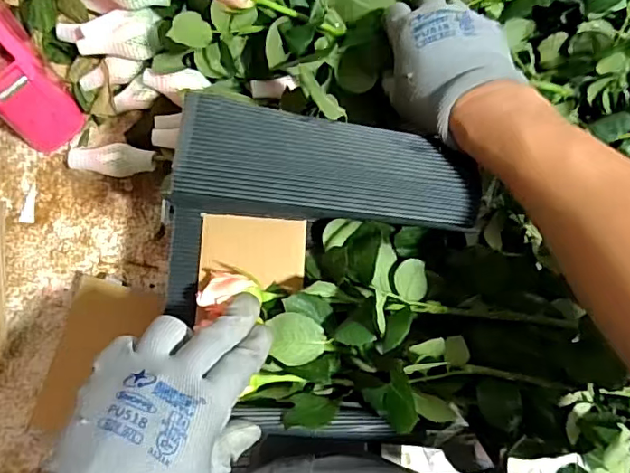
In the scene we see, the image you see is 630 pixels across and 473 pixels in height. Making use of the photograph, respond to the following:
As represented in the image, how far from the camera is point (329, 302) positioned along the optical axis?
1.246 ft

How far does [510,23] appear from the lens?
481 millimetres

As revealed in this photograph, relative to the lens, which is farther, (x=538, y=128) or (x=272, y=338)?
(x=272, y=338)

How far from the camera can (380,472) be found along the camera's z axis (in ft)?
1.21

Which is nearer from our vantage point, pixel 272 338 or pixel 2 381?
pixel 272 338

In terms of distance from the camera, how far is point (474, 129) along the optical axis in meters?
0.34

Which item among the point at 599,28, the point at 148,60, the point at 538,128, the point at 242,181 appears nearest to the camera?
the point at 538,128

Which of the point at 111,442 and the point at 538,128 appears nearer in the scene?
the point at 111,442

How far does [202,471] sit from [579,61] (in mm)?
504

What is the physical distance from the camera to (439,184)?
1.194 feet

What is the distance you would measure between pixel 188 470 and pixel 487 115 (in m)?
0.27

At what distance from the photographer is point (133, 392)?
0.885 ft

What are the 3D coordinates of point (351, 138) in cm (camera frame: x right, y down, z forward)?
(2.5, -6.9, 36.6)

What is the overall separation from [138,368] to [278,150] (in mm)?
168

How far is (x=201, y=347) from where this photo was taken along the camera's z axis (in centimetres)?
30.2

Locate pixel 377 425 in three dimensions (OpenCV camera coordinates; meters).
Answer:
(0.038, 0.119, 0.339)

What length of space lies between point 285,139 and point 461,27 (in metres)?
0.15

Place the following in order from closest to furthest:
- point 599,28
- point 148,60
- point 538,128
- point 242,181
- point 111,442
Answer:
1. point 111,442
2. point 538,128
3. point 242,181
4. point 148,60
5. point 599,28

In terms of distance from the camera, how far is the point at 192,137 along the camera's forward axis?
1.094 feet

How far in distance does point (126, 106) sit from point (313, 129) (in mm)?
224

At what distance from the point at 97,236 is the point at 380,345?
30.2cm

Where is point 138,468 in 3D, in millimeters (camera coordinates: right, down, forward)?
(-85, 111, 248)

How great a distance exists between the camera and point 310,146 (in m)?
0.36
